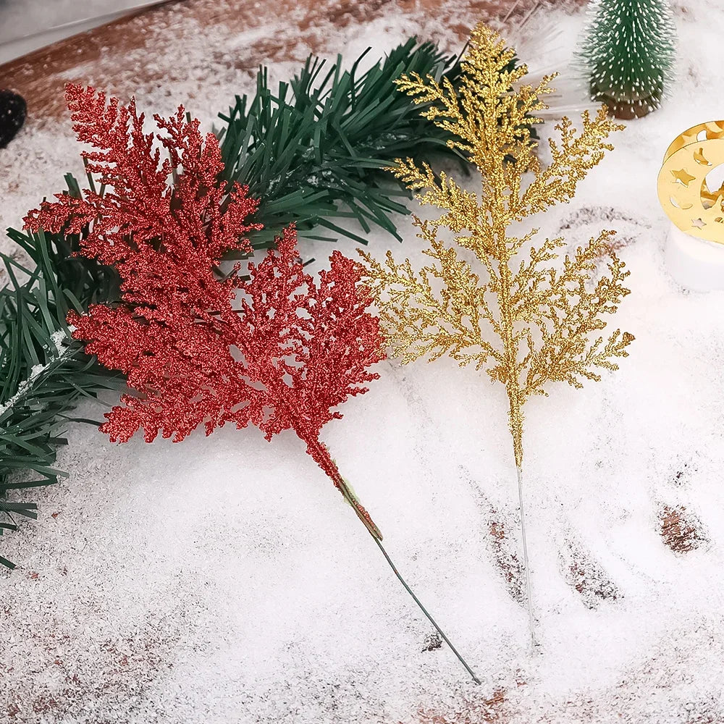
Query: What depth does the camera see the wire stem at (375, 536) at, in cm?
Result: Approx. 40.8 centimetres
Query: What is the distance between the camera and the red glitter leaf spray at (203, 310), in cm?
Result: Approx. 41.4 centimetres
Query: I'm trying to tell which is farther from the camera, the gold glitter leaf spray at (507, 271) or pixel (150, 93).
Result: Pixel (150, 93)
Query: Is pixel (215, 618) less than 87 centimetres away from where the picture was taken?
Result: Yes
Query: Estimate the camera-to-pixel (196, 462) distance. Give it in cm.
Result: Approx. 43.4 centimetres
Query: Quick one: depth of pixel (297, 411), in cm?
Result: Approx. 41.3 centimetres
